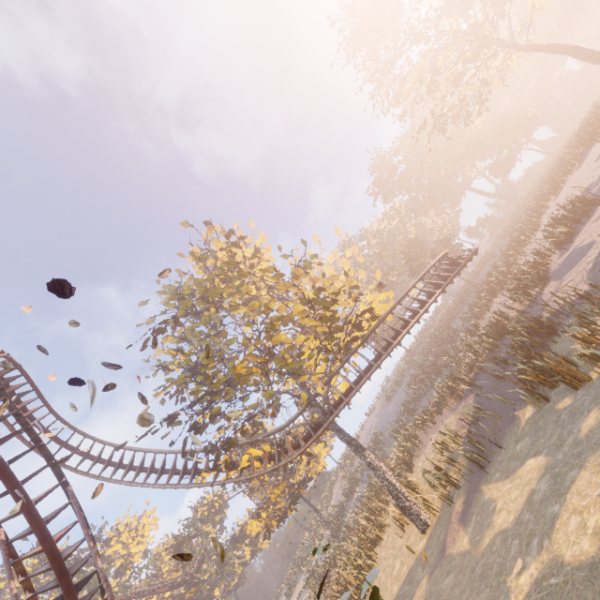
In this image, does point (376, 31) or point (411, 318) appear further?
point (376, 31)

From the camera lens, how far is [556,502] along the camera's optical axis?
654 centimetres

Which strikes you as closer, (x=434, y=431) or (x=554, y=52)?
(x=434, y=431)

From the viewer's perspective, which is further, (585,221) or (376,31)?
(376,31)

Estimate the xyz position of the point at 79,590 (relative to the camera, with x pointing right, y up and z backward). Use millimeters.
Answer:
(-8883, -11674, -12070)

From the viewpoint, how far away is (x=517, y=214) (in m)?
45.0

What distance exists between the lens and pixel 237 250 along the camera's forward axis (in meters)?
20.8

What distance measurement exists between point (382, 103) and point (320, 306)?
1220 inches

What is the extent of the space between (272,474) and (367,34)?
49634 millimetres

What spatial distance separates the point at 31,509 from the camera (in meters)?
10.7

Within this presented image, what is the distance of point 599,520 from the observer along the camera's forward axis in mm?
5008

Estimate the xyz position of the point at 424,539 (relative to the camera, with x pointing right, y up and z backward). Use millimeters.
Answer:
(5629, -10854, -13594)

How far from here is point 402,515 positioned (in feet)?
60.9

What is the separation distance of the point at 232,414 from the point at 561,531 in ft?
23.1

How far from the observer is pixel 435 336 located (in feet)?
153

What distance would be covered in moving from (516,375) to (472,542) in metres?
6.45

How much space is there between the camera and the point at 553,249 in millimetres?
19047

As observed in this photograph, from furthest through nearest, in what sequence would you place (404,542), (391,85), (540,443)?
1. (391,85)
2. (404,542)
3. (540,443)

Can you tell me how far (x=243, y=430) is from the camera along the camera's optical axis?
639 inches

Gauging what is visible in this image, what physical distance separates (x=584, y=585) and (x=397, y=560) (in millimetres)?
14017

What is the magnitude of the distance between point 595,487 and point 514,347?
9973 millimetres

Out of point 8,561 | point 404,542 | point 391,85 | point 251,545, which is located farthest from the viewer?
point 251,545

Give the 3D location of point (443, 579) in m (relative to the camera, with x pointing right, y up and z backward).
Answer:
(4.62, -8.99, -9.63)
